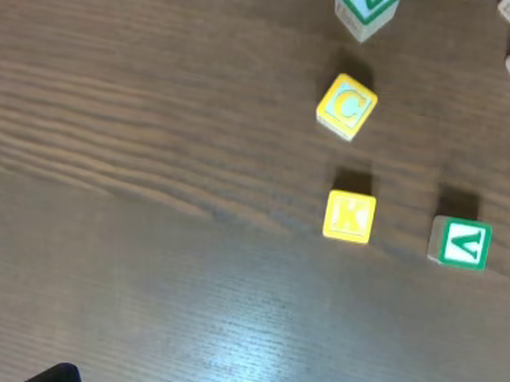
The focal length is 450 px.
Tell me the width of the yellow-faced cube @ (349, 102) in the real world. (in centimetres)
Roughly 2.9 centimetres
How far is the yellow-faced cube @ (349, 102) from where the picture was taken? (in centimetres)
Roughly 28.4 centimetres
